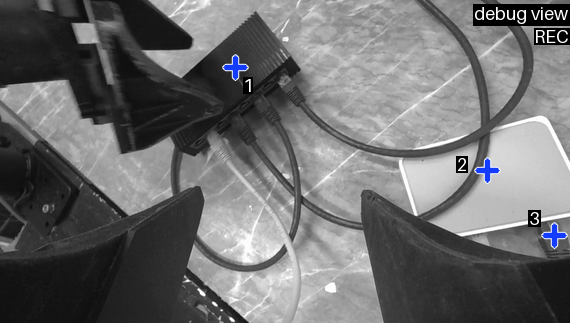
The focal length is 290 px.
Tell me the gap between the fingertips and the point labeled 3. 7.4 in
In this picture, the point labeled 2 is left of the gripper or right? Right
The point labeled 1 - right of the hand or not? Nope
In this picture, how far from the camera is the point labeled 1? 10.8 in
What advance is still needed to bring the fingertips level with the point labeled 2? 1.7 in
